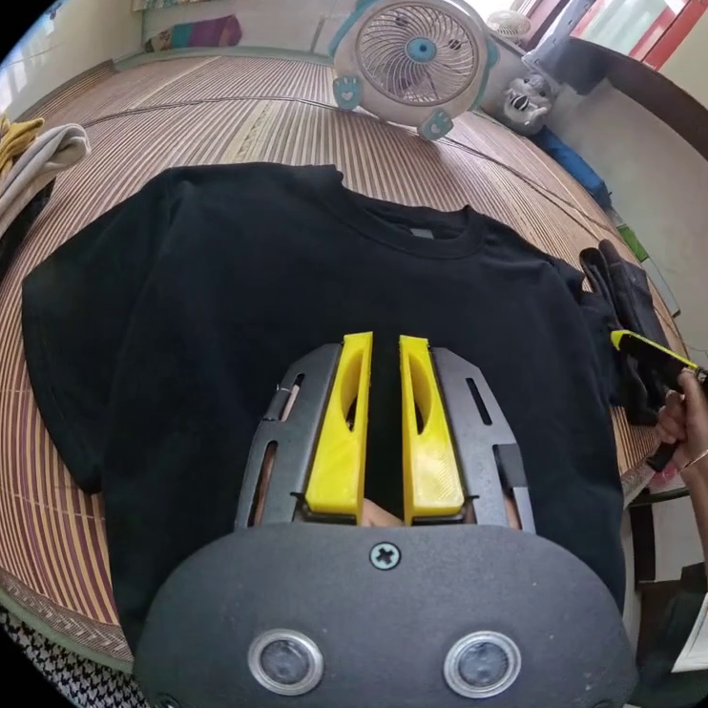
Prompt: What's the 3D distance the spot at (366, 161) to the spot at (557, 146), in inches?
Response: 65.2 in

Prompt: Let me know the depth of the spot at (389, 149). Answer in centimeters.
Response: 39.0 cm

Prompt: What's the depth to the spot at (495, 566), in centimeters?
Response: 4.1 cm

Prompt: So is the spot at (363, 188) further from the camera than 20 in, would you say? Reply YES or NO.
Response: NO

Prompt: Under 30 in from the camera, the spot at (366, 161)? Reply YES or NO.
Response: YES

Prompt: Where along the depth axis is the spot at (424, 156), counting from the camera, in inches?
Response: 16.5 in

